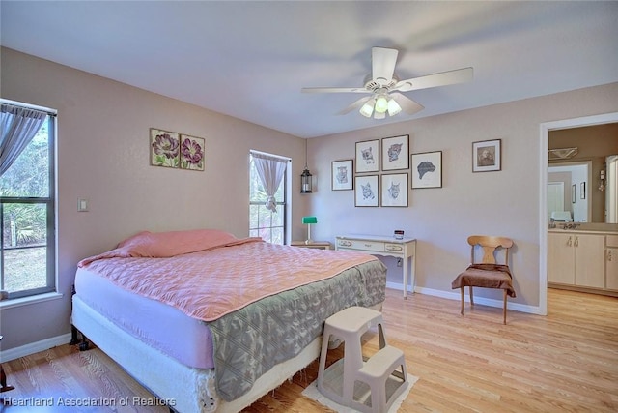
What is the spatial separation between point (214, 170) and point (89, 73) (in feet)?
5.18

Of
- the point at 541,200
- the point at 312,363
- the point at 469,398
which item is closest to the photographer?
the point at 469,398

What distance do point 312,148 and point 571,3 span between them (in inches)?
150

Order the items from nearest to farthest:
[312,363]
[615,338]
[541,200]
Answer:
[312,363]
[615,338]
[541,200]

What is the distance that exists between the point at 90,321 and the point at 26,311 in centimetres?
66

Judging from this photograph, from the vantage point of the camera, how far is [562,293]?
4086 millimetres

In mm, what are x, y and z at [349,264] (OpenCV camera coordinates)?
(360, 521, 2543)

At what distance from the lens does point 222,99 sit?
333 cm

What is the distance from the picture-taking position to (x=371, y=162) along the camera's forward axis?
452cm

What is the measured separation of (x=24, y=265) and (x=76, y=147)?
1.10 m

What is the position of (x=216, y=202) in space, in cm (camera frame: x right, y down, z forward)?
(-124, -5, 381)

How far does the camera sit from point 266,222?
4688 mm

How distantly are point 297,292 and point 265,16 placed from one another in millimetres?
1842

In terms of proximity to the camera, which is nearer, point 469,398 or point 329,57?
point 469,398

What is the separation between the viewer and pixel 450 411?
5.61 ft

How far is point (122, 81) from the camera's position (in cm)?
288

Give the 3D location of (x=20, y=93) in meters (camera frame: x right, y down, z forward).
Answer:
(-2.37, -0.93, 2.33)

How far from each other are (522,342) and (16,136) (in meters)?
4.76

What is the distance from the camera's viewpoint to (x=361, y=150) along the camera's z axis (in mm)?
4609

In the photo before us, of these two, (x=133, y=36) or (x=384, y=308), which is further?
(x=384, y=308)

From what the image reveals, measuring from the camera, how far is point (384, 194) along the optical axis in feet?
14.5

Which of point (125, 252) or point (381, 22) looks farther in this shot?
point (125, 252)

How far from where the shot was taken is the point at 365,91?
244 centimetres
